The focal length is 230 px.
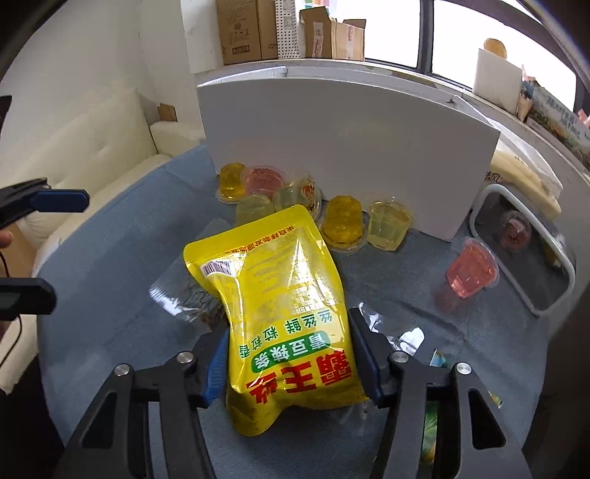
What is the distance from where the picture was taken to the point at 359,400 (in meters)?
0.09

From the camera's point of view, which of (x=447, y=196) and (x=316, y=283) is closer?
(x=316, y=283)

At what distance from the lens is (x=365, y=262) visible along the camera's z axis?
0.17 meters

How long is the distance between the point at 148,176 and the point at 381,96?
1.114 ft

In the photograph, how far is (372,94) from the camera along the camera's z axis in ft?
0.41

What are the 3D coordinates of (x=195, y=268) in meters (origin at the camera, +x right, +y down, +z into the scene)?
(-0.057, 0.008, 0.127)

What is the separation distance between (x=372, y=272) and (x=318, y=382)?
3.99 inches

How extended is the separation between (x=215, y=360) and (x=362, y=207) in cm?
18.6

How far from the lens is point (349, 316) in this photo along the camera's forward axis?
106 mm

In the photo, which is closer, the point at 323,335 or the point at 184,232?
the point at 323,335

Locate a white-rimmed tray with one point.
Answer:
(531, 251)

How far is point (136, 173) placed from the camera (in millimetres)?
879

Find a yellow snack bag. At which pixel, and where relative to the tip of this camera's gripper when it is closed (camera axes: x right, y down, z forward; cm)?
(280, 301), offset (-0.6, -1.3, -2.0)

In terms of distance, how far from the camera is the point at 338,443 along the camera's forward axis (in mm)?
91

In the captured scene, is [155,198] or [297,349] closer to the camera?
[297,349]

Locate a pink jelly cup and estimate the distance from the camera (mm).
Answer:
(470, 272), 134 mm

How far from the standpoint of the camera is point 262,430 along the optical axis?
0.08m

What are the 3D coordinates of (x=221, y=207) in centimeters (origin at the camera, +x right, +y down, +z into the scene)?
(-7.2, -4.9, 22.3)

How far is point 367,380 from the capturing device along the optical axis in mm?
75

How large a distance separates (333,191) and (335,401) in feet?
0.59
